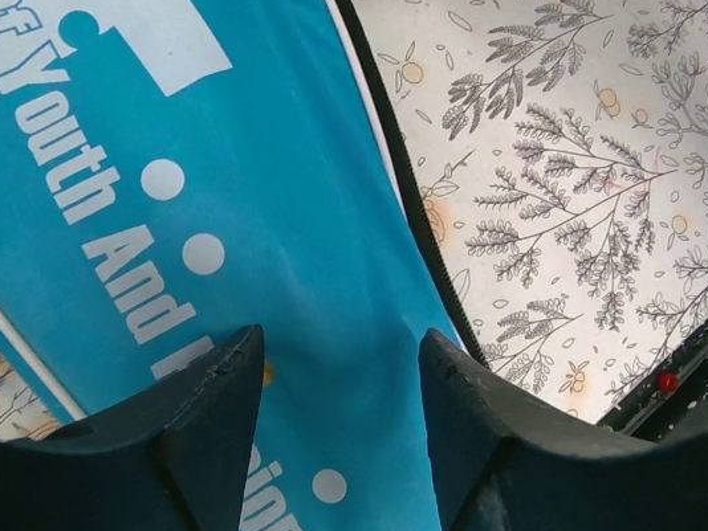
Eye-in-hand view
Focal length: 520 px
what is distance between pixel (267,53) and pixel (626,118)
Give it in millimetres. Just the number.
175
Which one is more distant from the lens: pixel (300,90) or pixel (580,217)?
pixel (580,217)
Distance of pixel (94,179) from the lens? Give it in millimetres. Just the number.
149
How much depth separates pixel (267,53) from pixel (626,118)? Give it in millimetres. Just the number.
79
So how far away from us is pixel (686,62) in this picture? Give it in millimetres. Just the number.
261
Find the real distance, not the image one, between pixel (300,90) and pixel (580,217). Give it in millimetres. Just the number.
139
